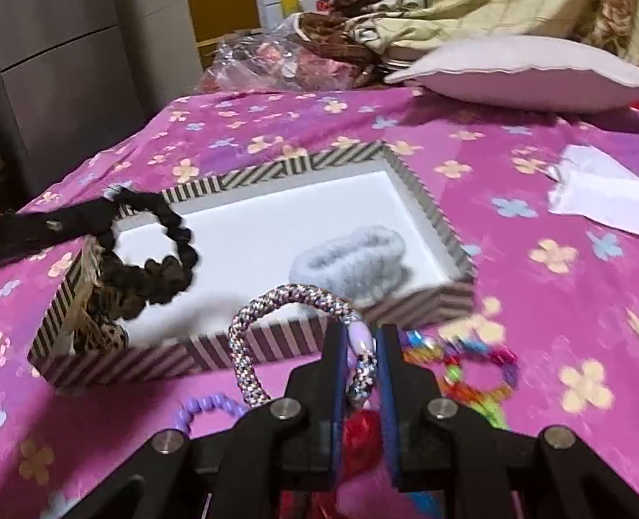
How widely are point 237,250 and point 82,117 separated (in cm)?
124.9

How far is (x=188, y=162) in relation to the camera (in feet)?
1.70

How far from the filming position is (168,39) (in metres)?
1.38

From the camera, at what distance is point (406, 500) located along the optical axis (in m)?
0.16

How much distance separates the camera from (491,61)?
0.42 metres

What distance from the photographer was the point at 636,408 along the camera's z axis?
0.489 feet

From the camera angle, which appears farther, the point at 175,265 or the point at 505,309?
the point at 175,265

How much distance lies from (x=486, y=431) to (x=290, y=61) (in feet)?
3.30

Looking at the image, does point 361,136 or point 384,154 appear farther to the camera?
point 361,136

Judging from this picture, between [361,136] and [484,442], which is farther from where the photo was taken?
[361,136]

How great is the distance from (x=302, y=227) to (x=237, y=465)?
297 millimetres

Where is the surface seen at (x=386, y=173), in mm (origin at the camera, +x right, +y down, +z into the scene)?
(73, -94, 403)

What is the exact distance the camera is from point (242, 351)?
144mm

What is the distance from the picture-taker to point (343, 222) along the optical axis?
0.35 metres

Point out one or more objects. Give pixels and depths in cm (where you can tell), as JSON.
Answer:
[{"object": "purple bead bracelet", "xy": [205, 408]}, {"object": "pale fluffy scrunchie", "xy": [351, 268], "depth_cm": 22.6}, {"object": "multicoloured bead bracelet", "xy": [475, 364]}, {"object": "pillow", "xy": [533, 73], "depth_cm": 39.6}, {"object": "striped box", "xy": [323, 163], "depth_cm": 40.2}, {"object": "sparkly rope bracelet", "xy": [279, 309]}]

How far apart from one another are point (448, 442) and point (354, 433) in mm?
112

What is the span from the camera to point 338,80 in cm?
83.3

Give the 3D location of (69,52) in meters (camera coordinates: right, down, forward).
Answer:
(-0.923, -0.712, 0.992)
